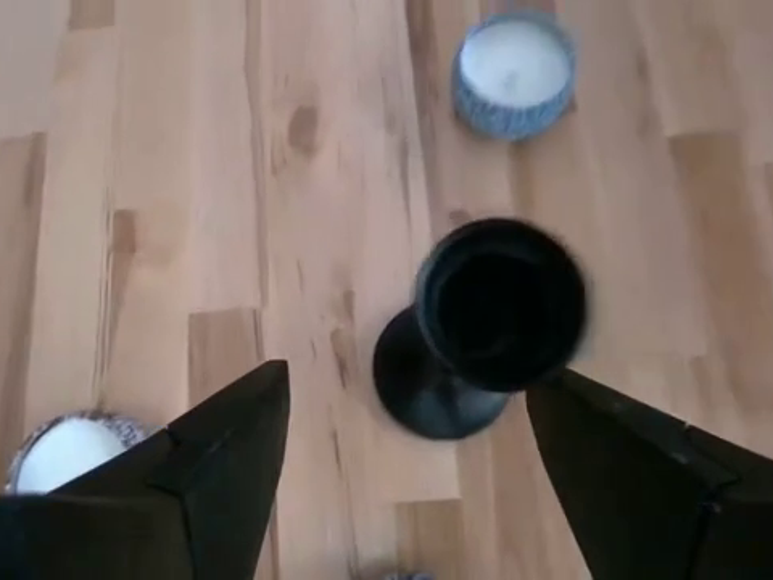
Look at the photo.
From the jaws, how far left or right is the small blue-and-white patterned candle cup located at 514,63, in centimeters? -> right 6.4 centimeters
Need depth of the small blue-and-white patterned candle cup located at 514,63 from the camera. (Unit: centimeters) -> 27.0 centimeters
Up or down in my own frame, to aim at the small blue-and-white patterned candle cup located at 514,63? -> up
